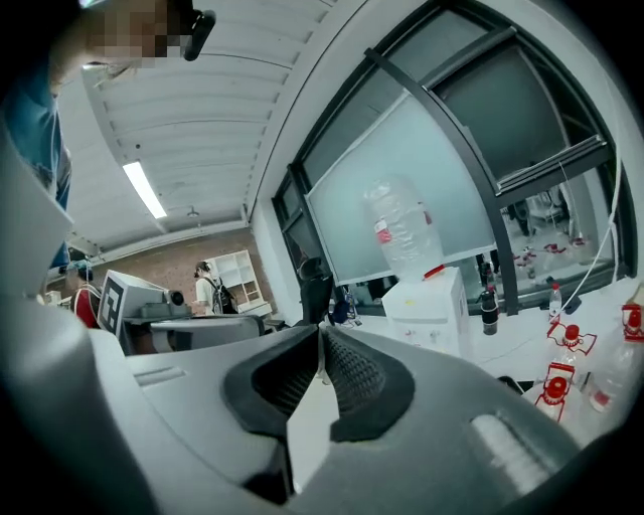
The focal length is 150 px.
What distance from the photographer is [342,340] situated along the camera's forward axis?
83 millimetres

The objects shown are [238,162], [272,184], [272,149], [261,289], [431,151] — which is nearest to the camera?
[431,151]

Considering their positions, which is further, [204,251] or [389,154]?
[204,251]

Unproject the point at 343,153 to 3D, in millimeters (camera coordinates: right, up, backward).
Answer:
(215, 1024, -1367)

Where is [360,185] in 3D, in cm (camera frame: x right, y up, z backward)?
(34.5, 62.0, -127.8)

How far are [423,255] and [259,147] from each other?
7.490 feet

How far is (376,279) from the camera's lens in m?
1.528

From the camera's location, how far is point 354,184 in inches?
52.08

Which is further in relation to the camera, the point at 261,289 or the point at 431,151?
the point at 261,289

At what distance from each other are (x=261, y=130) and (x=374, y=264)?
2.049 meters

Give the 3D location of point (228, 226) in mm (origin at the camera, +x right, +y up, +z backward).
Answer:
(-2015, 592, -2948)

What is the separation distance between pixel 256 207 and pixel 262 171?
952 millimetres

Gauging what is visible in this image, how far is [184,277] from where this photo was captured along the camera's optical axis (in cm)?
241.7

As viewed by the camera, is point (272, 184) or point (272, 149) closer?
point (272, 149)

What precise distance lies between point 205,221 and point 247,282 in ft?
5.123

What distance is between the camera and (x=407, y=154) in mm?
889

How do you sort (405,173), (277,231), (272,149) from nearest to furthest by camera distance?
1. (405,173)
2. (272,149)
3. (277,231)

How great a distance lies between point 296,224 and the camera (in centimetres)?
233.0

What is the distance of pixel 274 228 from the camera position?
2632mm

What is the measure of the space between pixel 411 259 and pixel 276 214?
259.2 cm

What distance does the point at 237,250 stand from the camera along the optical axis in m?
3.070

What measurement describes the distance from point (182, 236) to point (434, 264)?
151.02 inches

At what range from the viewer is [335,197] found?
5.096ft
